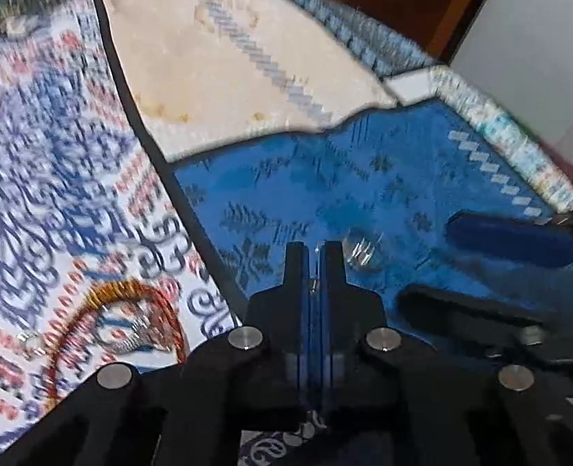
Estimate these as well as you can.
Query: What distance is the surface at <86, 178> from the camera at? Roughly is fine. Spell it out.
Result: one hundred seventy-one millimetres
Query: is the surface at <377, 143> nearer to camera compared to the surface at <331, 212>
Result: no
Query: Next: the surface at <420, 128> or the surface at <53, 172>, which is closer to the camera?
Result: the surface at <53, 172>
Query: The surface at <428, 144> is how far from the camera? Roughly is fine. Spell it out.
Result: two hundred forty-six millimetres
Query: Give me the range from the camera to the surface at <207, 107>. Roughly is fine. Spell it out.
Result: two hundred twenty-four millimetres
